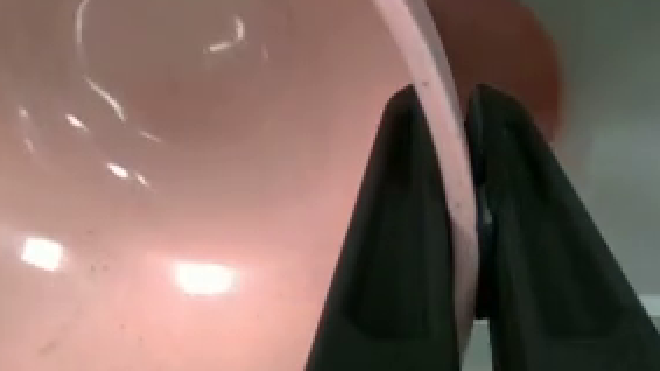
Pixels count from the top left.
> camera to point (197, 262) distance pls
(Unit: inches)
6.7 inches
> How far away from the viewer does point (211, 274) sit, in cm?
16.9 centimeters
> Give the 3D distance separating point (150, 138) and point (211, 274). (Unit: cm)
3.2 centimeters
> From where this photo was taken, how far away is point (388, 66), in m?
0.128 meters
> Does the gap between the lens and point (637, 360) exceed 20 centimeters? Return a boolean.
false
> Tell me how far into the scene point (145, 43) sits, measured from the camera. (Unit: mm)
159 millimeters
